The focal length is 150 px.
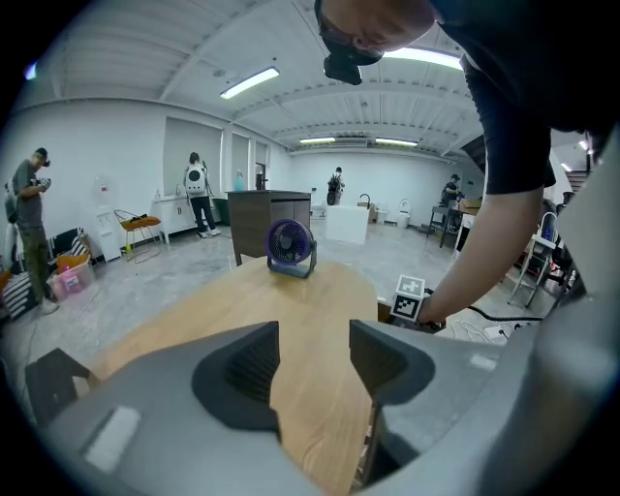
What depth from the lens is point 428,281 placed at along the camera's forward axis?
1.325 m

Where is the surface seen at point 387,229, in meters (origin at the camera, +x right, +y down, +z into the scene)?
(2.180, -0.600, 3.901)

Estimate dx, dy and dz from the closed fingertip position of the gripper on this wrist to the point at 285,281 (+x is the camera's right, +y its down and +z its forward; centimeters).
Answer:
(-9.4, 4.9, 35.3)

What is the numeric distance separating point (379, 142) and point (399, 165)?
99.9 centimetres

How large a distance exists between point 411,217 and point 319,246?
13.998 feet

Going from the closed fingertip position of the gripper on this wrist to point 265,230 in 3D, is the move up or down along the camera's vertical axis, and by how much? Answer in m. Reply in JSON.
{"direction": "up", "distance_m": 0.203}

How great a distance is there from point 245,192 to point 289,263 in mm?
835

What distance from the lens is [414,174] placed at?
4.001 m

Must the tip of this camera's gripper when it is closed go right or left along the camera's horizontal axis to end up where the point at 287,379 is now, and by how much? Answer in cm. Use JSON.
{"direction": "left", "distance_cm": 4.8}

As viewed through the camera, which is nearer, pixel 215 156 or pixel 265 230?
pixel 265 230

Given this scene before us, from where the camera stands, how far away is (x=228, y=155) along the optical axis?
10.029 ft

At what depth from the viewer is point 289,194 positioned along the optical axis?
46.60 inches

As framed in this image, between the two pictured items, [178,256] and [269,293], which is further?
[178,256]

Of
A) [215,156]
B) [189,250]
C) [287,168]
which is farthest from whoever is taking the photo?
[287,168]

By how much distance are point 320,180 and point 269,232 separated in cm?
528.3

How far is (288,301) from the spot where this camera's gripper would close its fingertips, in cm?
28.5

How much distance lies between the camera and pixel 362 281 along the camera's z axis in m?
0.483

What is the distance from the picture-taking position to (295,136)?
12.476 ft

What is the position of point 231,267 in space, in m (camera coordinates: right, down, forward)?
(-0.837, 0.186, 1.400)

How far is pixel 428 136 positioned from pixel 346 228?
365.9cm

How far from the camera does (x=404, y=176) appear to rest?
414.2 centimetres

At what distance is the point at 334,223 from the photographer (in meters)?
2.484

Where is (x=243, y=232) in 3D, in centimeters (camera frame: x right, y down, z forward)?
(-57.3, -14.3, 116.0)

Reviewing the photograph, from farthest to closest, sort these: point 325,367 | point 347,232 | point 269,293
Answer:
1. point 347,232
2. point 269,293
3. point 325,367

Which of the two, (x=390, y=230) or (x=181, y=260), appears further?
(x=390, y=230)

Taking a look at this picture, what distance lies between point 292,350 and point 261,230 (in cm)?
96.8

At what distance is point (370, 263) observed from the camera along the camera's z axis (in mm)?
1686
